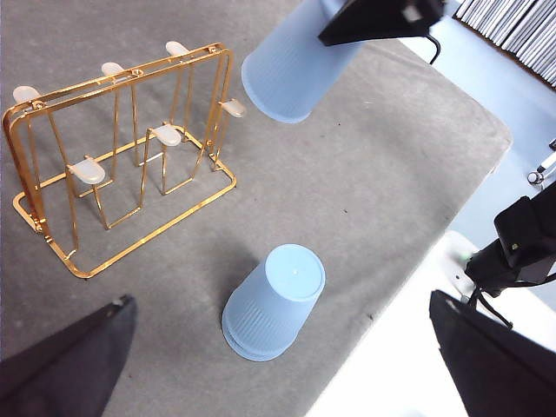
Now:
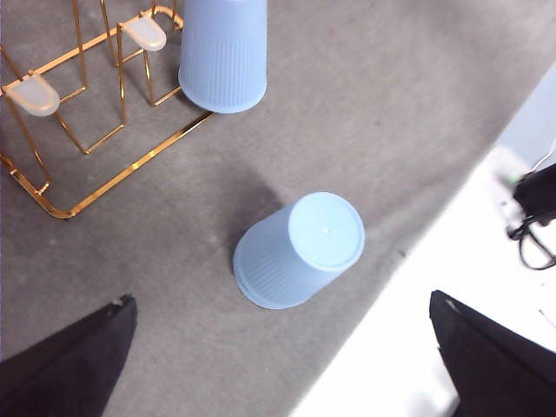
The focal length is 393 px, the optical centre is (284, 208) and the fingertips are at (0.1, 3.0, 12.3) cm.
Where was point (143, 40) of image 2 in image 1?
[165, 138]
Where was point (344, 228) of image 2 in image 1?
[309, 270]
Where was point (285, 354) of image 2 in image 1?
[265, 402]
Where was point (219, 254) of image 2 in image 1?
[210, 311]
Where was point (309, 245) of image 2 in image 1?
[282, 282]
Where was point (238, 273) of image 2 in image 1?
[226, 325]
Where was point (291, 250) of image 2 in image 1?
[268, 288]
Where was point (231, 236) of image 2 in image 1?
[221, 297]
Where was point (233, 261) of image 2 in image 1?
[222, 318]
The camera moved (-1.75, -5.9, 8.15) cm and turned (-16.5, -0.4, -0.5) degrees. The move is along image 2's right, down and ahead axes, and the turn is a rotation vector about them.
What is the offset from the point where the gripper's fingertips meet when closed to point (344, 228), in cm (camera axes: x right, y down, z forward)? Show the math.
In image 1: (309, 270)
Lens distortion: small
Without the rotation = (309, 270) rotated by (16.5, 0.4, 0.5) degrees = (312, 156)
Disparity in y = 156 - 228 = -72 px
Pixels from centre = 156 - 208 = -52 px
Depth = (focal length * move down - pixels from centre * move ahead) / disparity = (393 * (-5.9) - (-52) * 8.15) / (-72) = (-2318.7 - (-423.8)) / (-72) = -1894.9 / (-72) = 26.3 cm
Right of the camera = (x - centre x) * depth / focal length = (344 - 284) * 26.3 / 393 = 4.0 cm
Down from the camera = (y - centre y) * depth / focal length = (228 - 208) * 26.3 / 393 = 1.3 cm
From the fingertips = (right, down, depth) - fingertips = (4.0, 1.3, 26.3) - (0.1, 3.0, 12.3) = (3.9, -1.7, 14.0) cm
Would closing now pinch that exact spot? no
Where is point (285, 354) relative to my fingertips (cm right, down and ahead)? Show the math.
In image 1: (265, 402)
Lens distortion: small
Without the rotation = (265, 402) rotated by (16.5, 0.4, 0.5) degrees = (268, 276)
Disparity in y = 276 - 354 = -78 px
Pixels from centre = 276 - 208 = 68 px
Depth = (focal length * move down - pixels from centre * move ahead) / disparity = (393 * (-5.9) - 68 * 8.15) / (-78) = (-2318.7 - 554.2) / (-78) = -2872.9 / (-78) = 36.8 cm
Right of the camera ≈ 0.1 cm
Down from the camera ≈ 13.5 cm
From the fingertips = (right, down, depth) - fingertips = (0.1, 13.5, 36.8) - (0.1, 3.0, 12.3) = (0.0, 10.5, 24.5) cm
Would closing now pinch that exact spot? no
